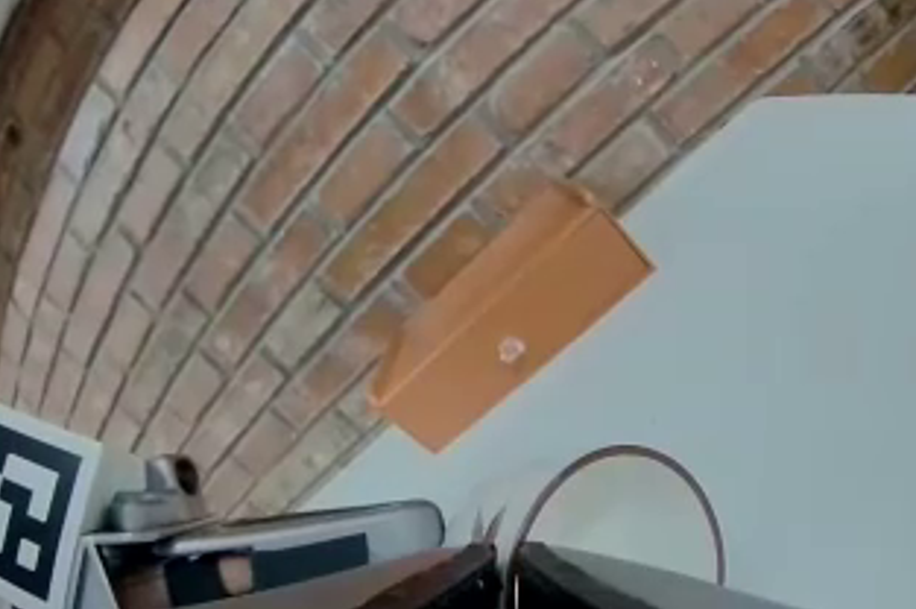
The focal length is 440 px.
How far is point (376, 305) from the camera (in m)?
0.476
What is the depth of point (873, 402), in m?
0.136
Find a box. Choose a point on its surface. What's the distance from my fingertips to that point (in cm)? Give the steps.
Where the fingertips would meet: pixel (469, 540), depth ≈ 10.7 cm
Box: pixel (563, 262), depth ≈ 31.2 cm
Forward = object depth − fingertip depth = 31.2 − 10.7 = 20.5 cm
Right of the fingertips ≈ 5.5 cm
Down from the fingertips ≈ -10.4 cm
Total distance = √(forward² + right² + down²) = √(20.5² + 5.5² + (-10.4)²) = 23.6 cm
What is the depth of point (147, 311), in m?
0.469
